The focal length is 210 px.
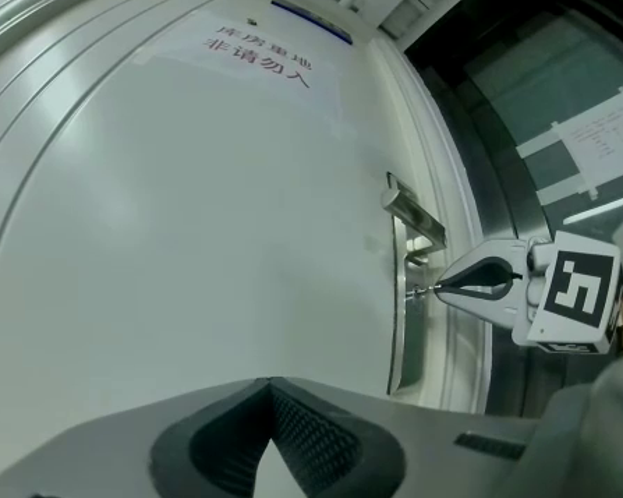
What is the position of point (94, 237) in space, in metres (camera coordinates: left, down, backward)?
(0.164, -0.015, -0.110)

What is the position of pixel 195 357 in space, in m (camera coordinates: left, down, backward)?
(0.086, 0.082, -0.129)

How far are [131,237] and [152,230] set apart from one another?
1.8 centimetres

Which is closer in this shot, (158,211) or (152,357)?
(152,357)

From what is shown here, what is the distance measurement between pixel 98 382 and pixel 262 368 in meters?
0.132

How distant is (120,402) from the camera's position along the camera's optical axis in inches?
3.41

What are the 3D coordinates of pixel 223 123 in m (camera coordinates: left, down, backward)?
(0.091, -0.143, -0.207)

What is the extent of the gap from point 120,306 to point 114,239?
0.054 meters

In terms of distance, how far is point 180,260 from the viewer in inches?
5.70

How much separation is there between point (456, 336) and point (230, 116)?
42.9cm

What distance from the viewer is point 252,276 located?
175mm

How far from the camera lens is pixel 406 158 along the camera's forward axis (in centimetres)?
42.7

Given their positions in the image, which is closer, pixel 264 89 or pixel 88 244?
pixel 88 244

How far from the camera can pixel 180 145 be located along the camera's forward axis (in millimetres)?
172

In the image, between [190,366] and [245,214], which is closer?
[190,366]

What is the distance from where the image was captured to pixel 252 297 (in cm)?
17.0

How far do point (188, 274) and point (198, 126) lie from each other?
0.160 meters

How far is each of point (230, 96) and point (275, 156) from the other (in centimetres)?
10.4

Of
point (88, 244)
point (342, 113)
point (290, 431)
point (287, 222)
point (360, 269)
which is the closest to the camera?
point (290, 431)

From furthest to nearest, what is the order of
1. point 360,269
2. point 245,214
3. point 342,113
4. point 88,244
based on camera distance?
point 342,113
point 360,269
point 245,214
point 88,244

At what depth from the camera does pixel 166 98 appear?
0.177m

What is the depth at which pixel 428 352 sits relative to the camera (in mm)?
280

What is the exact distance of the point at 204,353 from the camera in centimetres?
13.4
